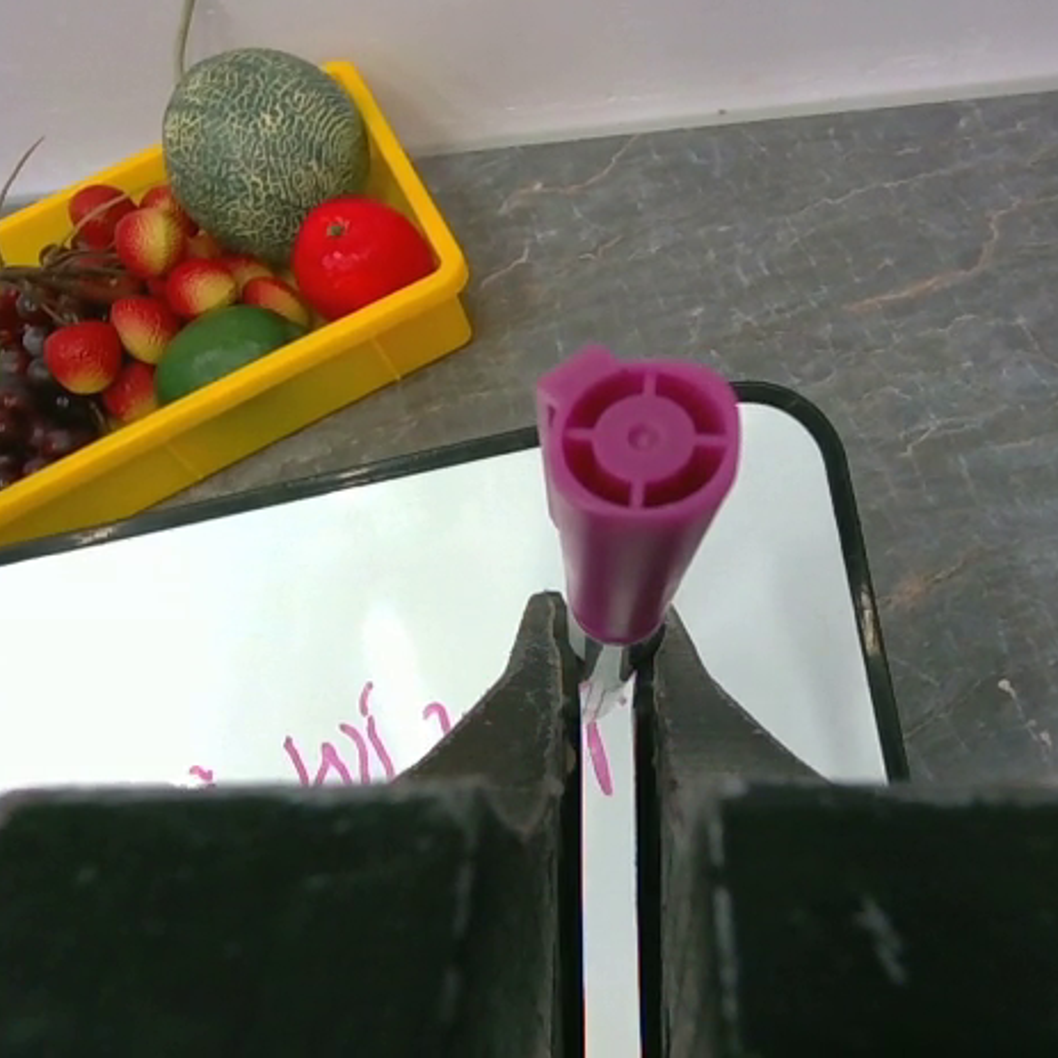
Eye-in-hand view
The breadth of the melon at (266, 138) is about 4.5in.
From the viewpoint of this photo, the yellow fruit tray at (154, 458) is 18.8in away.
